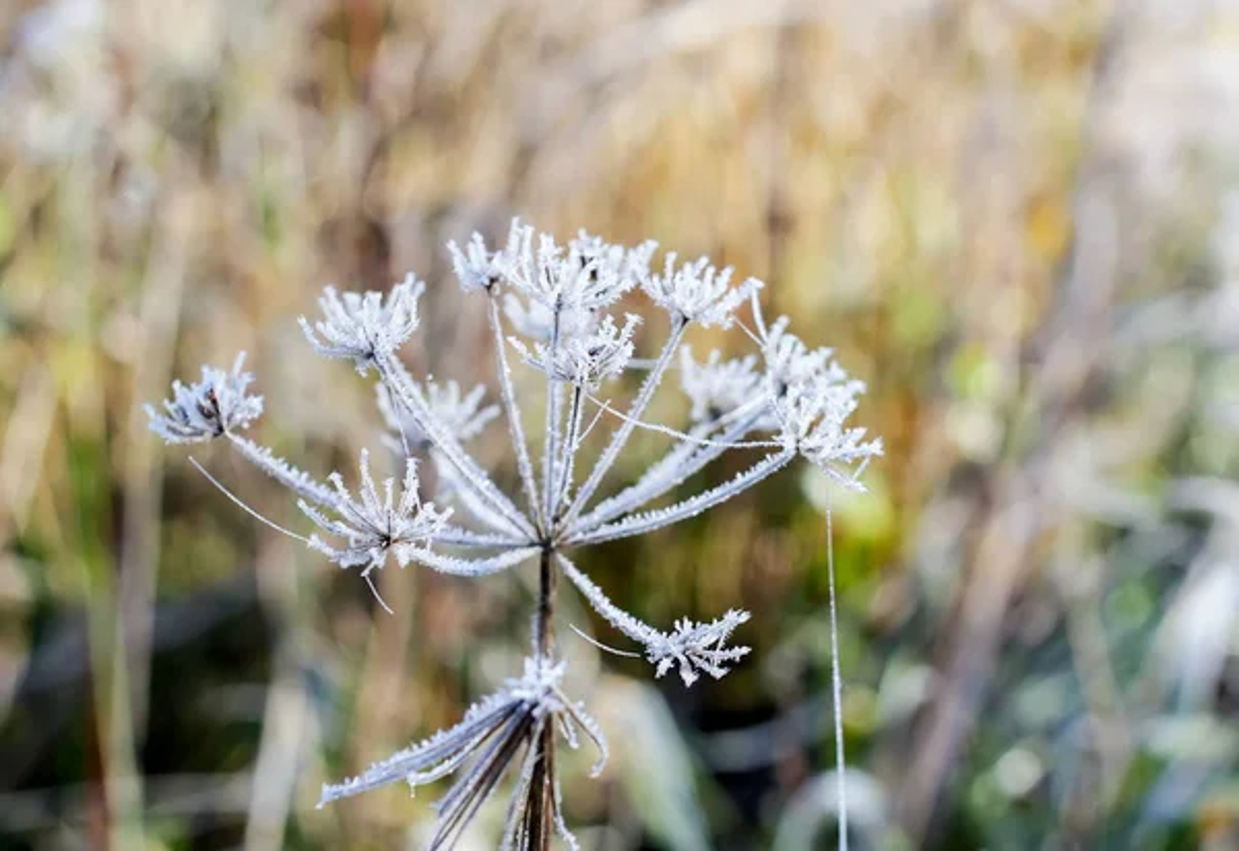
<question>What length does the thin stalk located at <513, 407> have? Answer in mm. Number only.</question>
<answer>22</answer>
<question>From the camera, how far is the thin stalk located at <513, 407>? Answer in mm. Number only.</question>
<answer>180</answer>
